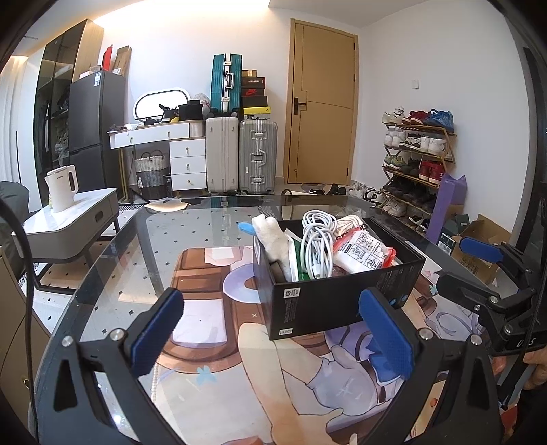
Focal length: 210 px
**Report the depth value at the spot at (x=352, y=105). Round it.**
Around 2.24 m.

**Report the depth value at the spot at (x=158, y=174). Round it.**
Around 1.80 m.

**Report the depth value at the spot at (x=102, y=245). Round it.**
Around 1.07 m.

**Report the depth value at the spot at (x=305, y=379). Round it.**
Around 0.15 m.

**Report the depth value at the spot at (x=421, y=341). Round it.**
Around 0.06 m.

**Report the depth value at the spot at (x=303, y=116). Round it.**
Around 2.23 m.

